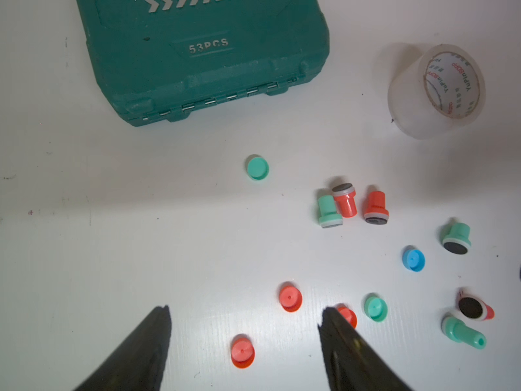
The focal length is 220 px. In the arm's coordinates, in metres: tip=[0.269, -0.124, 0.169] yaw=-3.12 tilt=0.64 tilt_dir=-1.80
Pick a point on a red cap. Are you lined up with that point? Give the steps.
Red cap: at (243, 352)
Spot straight below the gripper: (220, 263)
Gap right in the picture ≈ 0.026 m
Gap up in the picture ≈ -0.091 m
Picture right, in the arm's axes = (cos(yaw), sin(yaw)) = (cos(-3.12), sin(-3.12)) = (-1.000, -0.022)
Picture up, in the arm's axes = (-sin(yaw), cos(yaw)) = (0.022, -1.000)
Move = gap right * picture right + gap up * picture up = 0.026 * (-1.000, -0.022) + (-0.091) * (0.022, -1.000) = (-0.028, 0.090) m
Target = tip + move = (0.269, -0.124) + (-0.028, 0.090) = (0.241, -0.034) m
Distance to move = sqrt((-0.028)^2 + 0.090^2) = 0.094 m
Lined up (within 0.02 m)? 0.094 >= 0.02, so no
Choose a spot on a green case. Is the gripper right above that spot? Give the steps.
Green case: at (182, 56)
Spot straight below the gripper: (220, 263)
Gap right in the picture ≈ -0.045 m
Gap up in the picture ≈ 0.192 m
Picture right, in the arm's axes = (cos(yaw), sin(yaw)) = (cos(-3.12), sin(-3.12)) = (-1.000, -0.022)
Picture up, in the arm's axes = (-sin(yaw), cos(yaw)) = (0.022, -1.000)
Move = gap right * picture right + gap up * picture up = -0.045 * (-1.000, -0.022) + 0.192 * (0.022, -1.000) = (0.049, -0.191) m
Target = tip + move = (0.269, -0.124) + (0.049, -0.191) = (0.318, -0.315) m
Distance to move = sqrt(0.049^2 + (-0.191)^2) = 0.197 m
Lined up (within 0.02 m)? 0.197 >= 0.02, so no
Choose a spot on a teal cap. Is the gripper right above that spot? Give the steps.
Teal cap: at (375, 307)
Spot straight below the gripper: (220, 263)
Gap right in the picture ≈ 0.191 m
Gap up in the picture ≈ -0.054 m
Picture right, in the arm's axes = (cos(yaw), sin(yaw)) = (cos(-3.12), sin(-3.12)) = (-1.000, -0.022)
Picture up, in the arm's axes = (-sin(yaw), cos(yaw)) = (0.022, -1.000)
Move = gap right * picture right + gap up * picture up = 0.191 * (-1.000, -0.022) + (-0.054) * (0.022, -1.000) = (-0.192, 0.050) m
Target = tip + move = (0.269, -0.124) + (-0.192, 0.050) = (0.077, -0.074) m
Distance to move = sqrt((-0.192)^2 + 0.050^2) = 0.198 m
Lined up (within 0.02 m)? 0.198 >= 0.02, so no
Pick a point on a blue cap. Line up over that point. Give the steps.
Blue cap: at (412, 257)
Spot straight below the gripper: (220, 263)
Gap right in the picture ≈ 0.247 m
Gap up in the picture ≈ 0.002 m
Picture right, in the arm's axes = (cos(yaw), sin(yaw)) = (cos(-3.12), sin(-3.12)) = (-1.000, -0.022)
Picture up, in the arm's axes = (-sin(yaw), cos(yaw)) = (0.022, -1.000)
Move = gap right * picture right + gap up * picture up = 0.247 * (-1.000, -0.022) + 0.002 * (0.022, -1.000) = (-0.247, -0.007) m
Target = tip + move = (0.269, -0.124) + (-0.247, -0.007) = (0.022, -0.131) m
Distance to move = sqrt((-0.247)^2 + (-0.007)^2) = 0.247 m
Lined up to begin with (within 0.02 m)? 0.247 >= 0.02, so no
